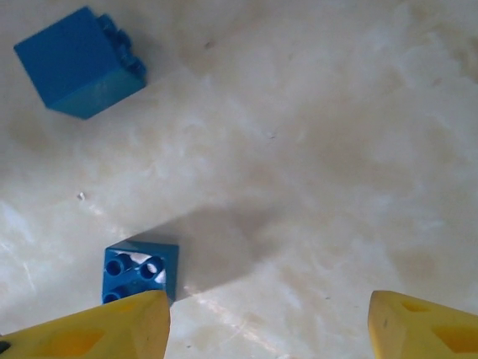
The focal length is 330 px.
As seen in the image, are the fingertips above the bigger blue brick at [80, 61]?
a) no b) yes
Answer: a
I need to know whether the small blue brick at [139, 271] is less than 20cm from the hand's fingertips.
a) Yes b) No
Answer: a
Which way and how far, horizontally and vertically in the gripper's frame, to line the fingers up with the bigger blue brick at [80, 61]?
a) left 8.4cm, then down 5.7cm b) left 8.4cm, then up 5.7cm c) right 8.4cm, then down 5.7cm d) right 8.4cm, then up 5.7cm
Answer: b
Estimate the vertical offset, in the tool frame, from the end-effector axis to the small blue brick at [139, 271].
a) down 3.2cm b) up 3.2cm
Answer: a
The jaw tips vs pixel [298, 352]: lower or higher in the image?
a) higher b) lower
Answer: a
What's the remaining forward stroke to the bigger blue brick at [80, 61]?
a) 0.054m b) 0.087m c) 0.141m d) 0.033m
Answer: b
